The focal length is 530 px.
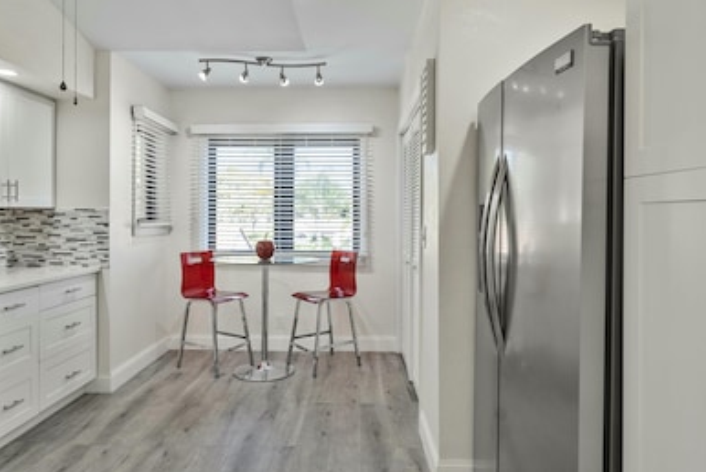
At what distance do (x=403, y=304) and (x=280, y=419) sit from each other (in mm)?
1632

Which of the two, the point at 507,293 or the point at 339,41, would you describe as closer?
the point at 507,293

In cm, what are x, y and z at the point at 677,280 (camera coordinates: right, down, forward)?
(66, 9, 110)

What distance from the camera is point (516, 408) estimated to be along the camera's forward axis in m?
1.83

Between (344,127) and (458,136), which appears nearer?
(458,136)

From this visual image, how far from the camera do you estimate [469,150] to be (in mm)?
2490

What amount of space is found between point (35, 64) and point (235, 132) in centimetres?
198

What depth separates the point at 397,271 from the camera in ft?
16.1

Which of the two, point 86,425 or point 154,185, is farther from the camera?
point 154,185

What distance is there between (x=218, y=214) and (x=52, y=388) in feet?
7.30

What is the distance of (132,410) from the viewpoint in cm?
348

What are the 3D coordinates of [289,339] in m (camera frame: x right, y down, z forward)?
(-0.59, 0.95, 4.96)

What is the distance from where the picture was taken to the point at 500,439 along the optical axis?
79.6 inches

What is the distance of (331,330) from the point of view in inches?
195

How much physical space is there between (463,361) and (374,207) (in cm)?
265

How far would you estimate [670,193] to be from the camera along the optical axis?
1119 mm

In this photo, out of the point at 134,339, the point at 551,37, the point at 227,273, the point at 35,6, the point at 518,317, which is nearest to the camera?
the point at 518,317

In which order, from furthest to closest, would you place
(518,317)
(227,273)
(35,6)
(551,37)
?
1. (227,273)
2. (35,6)
3. (551,37)
4. (518,317)

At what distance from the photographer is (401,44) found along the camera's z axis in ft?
11.9

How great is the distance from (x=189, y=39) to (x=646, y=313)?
3.30 metres

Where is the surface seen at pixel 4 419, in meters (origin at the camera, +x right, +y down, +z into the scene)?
(-1.87, 0.98, 2.86)

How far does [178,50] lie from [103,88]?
620 mm

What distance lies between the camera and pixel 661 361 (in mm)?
1162
